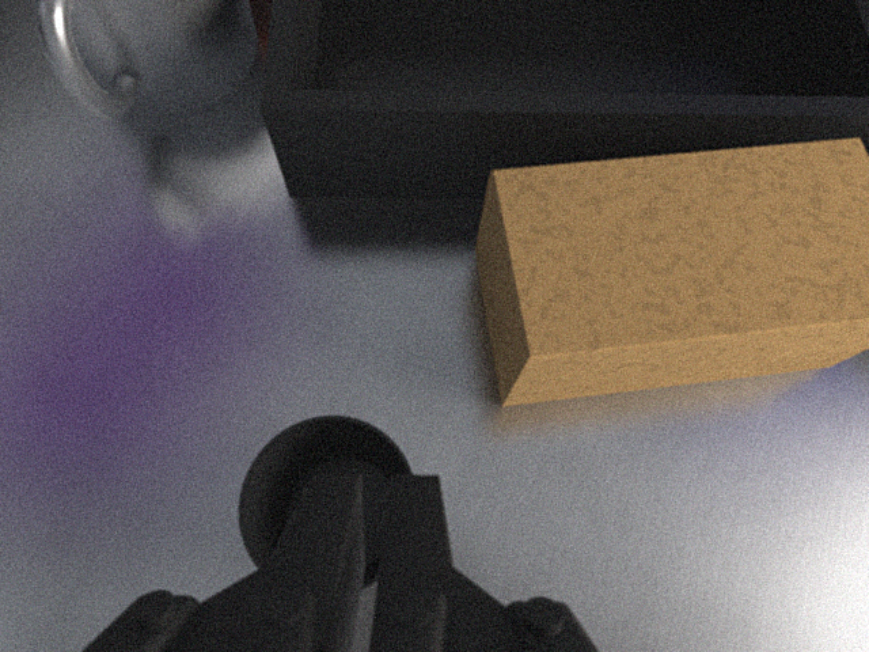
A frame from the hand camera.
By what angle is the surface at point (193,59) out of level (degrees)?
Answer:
89
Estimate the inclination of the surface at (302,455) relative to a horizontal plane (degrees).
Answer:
80
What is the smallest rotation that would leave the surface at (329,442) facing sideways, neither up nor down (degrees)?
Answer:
9
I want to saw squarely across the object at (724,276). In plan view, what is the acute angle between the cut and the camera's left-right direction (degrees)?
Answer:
78
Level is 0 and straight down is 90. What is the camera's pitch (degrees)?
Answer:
68
